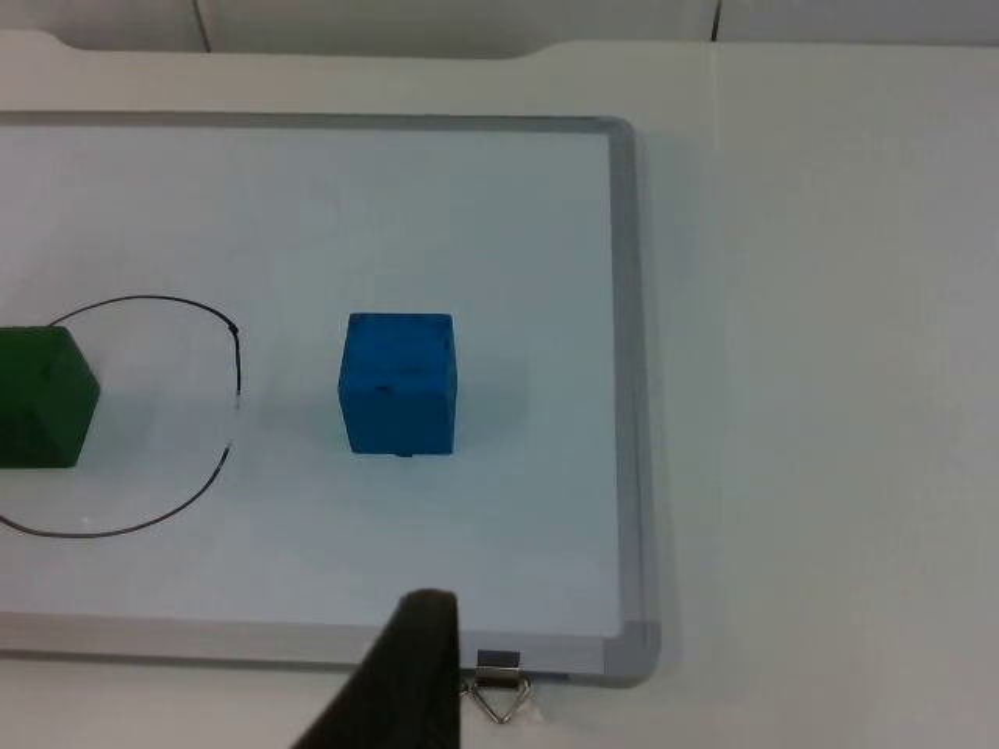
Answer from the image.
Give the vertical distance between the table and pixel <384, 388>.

approx. 6.0 cm

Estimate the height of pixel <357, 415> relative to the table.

approx. 4.2 cm

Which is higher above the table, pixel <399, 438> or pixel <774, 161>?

pixel <399, 438>

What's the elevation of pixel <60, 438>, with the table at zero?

approx. 2.6 cm

